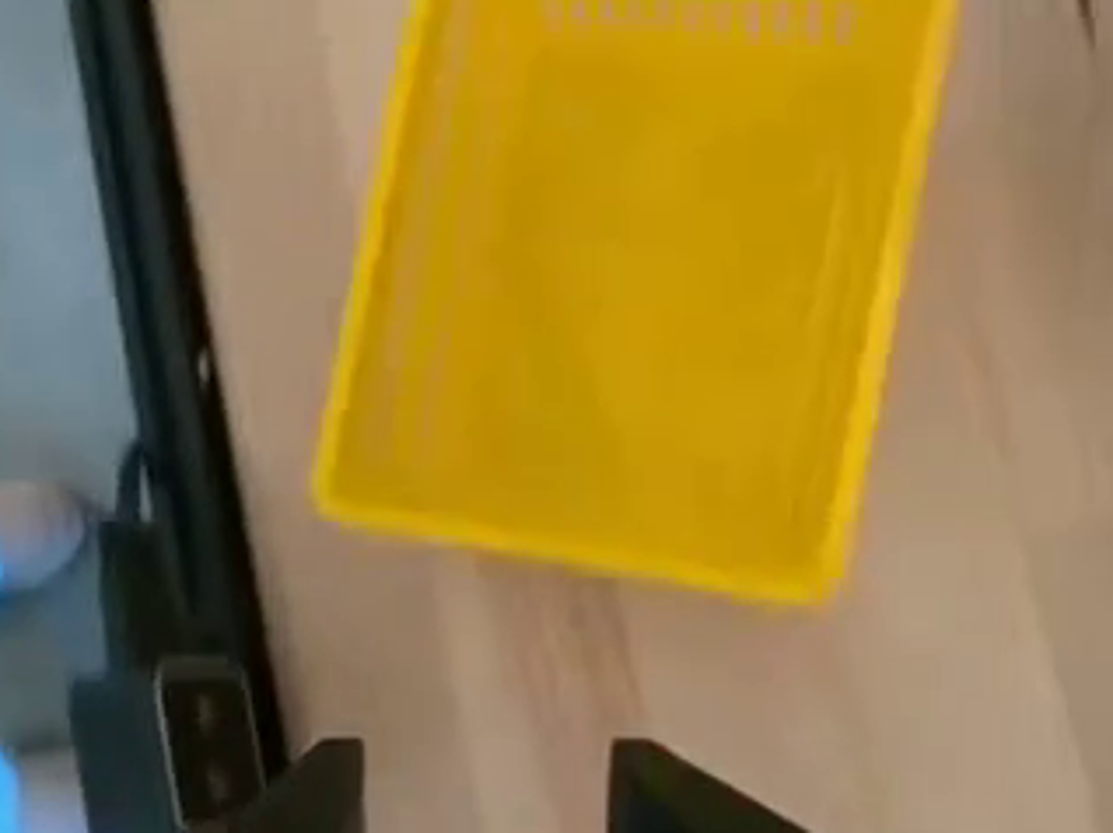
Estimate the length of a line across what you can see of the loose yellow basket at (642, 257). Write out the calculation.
Physical size ~ 11.4 cm
Opposite edges: (376, 188), (902, 293)
Size in pixels = sqrt((902 - 376)**2 + (293 - 188)**2) = 536 px
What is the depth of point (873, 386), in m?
0.22
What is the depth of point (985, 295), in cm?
26.5
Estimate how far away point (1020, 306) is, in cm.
26.3
